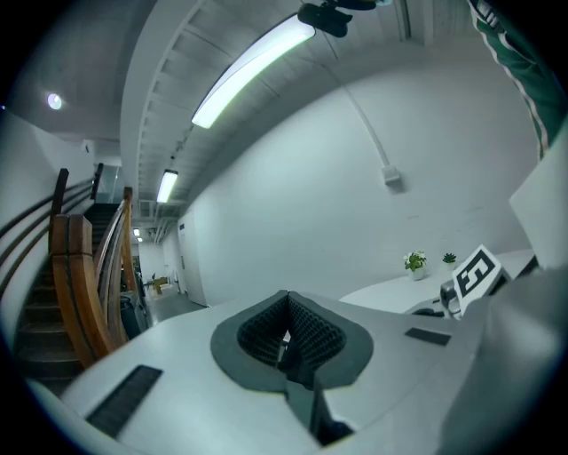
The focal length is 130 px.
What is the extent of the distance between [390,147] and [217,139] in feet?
6.445

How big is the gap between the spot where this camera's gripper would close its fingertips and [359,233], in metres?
0.805

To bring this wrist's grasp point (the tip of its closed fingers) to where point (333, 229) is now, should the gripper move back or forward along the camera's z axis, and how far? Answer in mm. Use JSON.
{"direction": "forward", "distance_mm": 765}

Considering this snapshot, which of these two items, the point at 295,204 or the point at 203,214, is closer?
the point at 295,204

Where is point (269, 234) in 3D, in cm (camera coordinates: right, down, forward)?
(-15.1, 6.9, 120.6)

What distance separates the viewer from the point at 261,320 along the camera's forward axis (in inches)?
2.86

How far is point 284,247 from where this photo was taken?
3.646 feet

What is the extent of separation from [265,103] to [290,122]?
0.530m

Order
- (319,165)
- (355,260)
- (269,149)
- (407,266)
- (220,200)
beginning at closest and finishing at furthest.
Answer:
(407,266) < (355,260) < (319,165) < (269,149) < (220,200)

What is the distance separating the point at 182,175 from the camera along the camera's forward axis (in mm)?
2042

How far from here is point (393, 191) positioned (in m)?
0.649

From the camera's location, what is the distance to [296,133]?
1.011 metres

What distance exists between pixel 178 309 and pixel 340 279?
3260 mm

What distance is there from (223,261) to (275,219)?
3.569ft

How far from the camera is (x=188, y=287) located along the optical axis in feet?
8.604

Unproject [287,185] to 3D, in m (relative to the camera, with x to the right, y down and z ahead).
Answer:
(0.016, -0.340, 1.078)

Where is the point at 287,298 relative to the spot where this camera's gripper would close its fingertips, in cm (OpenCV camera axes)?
(-0.7, 0.4, -1.0)

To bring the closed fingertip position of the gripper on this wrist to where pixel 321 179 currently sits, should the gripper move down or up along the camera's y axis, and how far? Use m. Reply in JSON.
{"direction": "up", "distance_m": 0.385}

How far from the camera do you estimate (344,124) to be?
30.74 inches

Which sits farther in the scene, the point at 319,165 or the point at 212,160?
the point at 212,160

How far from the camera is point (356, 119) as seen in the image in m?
0.729

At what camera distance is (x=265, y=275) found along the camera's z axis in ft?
4.084

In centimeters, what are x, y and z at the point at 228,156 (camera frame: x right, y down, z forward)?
(-77.3, -93.8, 161.0)

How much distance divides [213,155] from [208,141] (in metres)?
0.306

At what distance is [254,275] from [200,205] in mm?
1698

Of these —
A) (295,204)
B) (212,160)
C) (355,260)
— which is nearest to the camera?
(355,260)

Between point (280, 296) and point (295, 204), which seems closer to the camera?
point (280, 296)
